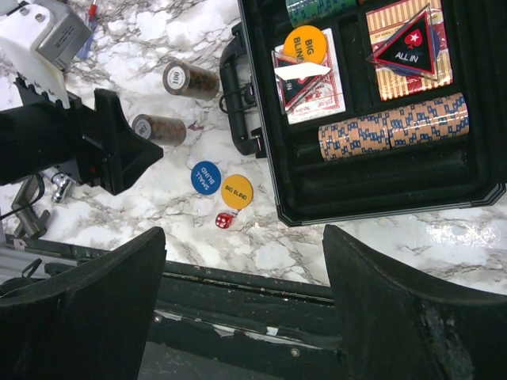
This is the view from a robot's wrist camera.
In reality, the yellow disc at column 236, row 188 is 4.7 cm wide.
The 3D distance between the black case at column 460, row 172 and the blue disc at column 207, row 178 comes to 30.7 cm.
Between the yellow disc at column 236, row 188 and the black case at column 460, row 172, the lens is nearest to the black case.
